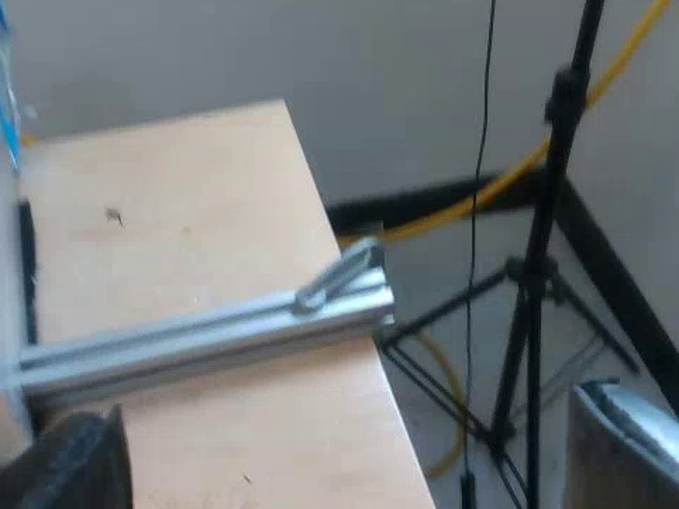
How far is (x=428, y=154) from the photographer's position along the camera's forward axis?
1.527m

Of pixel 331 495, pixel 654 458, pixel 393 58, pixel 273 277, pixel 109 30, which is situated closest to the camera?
pixel 654 458

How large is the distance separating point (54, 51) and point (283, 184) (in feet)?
2.110

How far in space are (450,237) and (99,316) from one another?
1.136 meters

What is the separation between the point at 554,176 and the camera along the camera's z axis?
0.951 meters

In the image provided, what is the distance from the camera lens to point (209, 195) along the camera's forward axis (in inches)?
26.51

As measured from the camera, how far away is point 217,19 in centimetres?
121.4

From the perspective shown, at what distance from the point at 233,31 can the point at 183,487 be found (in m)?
0.865

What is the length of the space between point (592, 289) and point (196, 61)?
81.7 cm

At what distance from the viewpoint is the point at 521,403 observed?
1324 mm

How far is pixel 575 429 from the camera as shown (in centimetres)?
10.8

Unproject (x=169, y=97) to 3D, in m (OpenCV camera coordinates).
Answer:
(-0.254, -0.234, 1.289)

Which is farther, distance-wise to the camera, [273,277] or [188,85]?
[188,85]

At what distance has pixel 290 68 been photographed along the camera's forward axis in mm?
1312

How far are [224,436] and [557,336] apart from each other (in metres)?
1.067

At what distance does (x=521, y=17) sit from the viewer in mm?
1377

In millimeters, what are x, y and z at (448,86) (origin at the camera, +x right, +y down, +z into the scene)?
(180, -277, 1428)

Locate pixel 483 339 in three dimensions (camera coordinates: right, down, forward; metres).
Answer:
(0.249, 0.146, 1.487)

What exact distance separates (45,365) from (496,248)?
3.985ft

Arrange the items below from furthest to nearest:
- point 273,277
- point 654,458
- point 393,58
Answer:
1. point 393,58
2. point 273,277
3. point 654,458

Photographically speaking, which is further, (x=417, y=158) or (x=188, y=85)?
(x=417, y=158)

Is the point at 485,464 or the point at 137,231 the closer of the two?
the point at 137,231

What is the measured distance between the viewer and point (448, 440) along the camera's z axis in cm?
131.9
